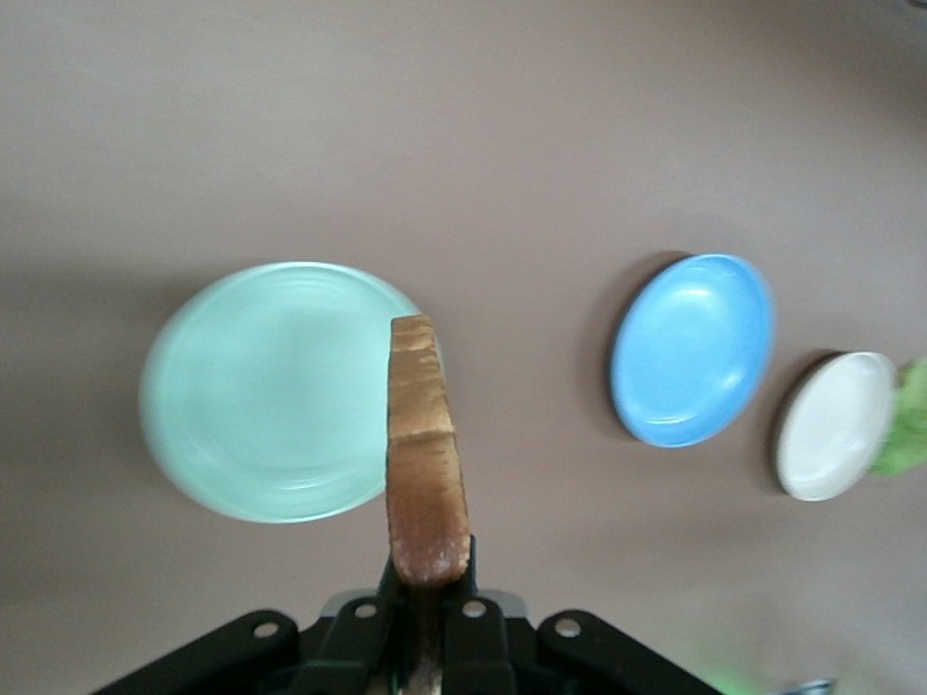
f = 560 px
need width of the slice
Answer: The slice: about 1.7 cm.
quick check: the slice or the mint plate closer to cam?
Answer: The slice is nearer the lens.
